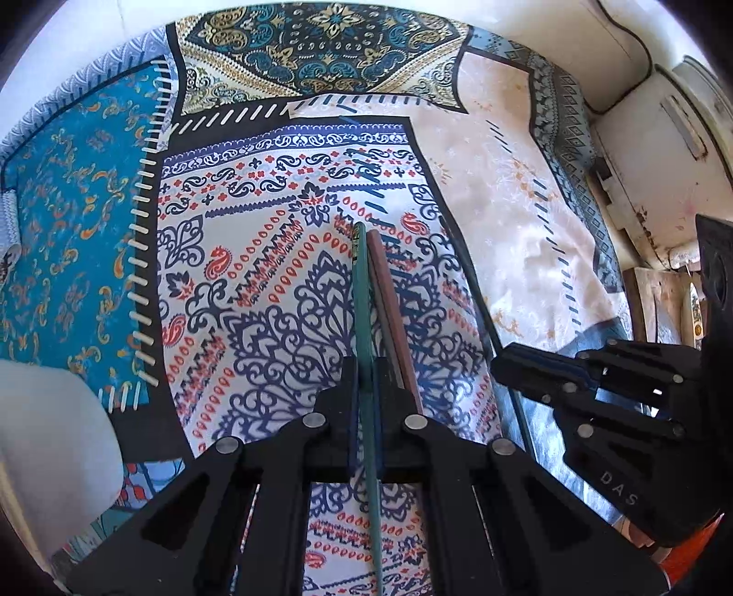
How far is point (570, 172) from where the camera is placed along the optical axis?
0.792 feet

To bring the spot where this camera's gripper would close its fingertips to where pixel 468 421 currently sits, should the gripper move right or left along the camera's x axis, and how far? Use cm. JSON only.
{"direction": "right", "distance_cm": 5.7}

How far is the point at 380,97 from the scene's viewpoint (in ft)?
0.565

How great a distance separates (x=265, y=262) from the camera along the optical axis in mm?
130

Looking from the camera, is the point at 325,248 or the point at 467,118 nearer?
the point at 325,248

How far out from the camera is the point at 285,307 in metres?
0.130

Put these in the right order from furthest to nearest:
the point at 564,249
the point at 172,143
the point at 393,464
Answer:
the point at 564,249, the point at 172,143, the point at 393,464

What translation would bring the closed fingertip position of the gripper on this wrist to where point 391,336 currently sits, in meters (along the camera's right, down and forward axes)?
(0.012, -0.015, 0.007)

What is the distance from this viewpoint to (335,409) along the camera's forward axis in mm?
86

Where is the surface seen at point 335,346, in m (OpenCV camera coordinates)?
(-0.015, 0.024, 0.131)

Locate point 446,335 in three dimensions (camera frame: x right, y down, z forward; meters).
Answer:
(0.042, 0.022, 0.145)

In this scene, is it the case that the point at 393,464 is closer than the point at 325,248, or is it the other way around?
the point at 393,464

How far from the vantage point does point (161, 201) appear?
12.1cm

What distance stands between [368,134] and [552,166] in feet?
0.680

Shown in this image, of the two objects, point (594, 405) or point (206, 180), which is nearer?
point (594, 405)

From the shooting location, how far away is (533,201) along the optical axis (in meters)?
0.195

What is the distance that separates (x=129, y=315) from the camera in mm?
105

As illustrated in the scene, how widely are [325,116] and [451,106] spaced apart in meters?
0.123

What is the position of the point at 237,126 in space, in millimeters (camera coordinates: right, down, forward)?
(-85, -110, 145)

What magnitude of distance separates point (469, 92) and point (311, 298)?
0.820ft

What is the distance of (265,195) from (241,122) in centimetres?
6.6

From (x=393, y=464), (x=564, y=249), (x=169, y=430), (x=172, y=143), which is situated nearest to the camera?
(x=393, y=464)

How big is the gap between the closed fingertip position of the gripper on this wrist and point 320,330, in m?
0.028

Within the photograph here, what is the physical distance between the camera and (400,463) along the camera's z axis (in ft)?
0.220

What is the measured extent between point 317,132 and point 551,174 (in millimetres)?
231

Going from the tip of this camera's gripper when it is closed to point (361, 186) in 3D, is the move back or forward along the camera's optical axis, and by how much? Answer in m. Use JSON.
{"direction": "forward", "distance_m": 0.024}

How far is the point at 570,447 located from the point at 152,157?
264 millimetres
